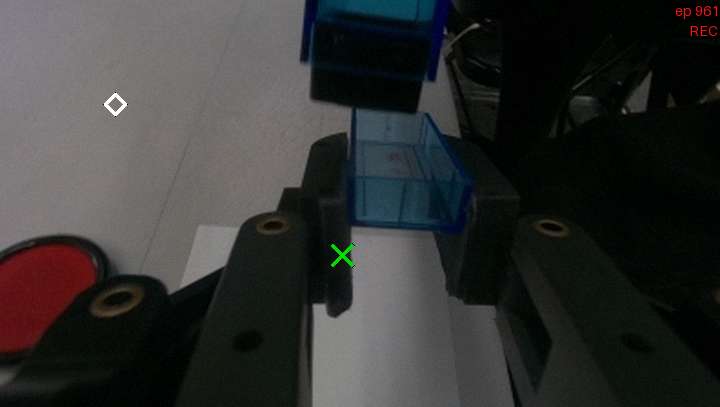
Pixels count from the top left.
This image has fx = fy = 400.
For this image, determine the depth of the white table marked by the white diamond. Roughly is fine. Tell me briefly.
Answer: That's 30 centimetres.
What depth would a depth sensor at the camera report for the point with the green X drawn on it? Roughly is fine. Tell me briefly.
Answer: Around 9 centimetres.
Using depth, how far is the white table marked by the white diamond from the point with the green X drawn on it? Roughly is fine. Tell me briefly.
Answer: Best guess: 29 centimetres.
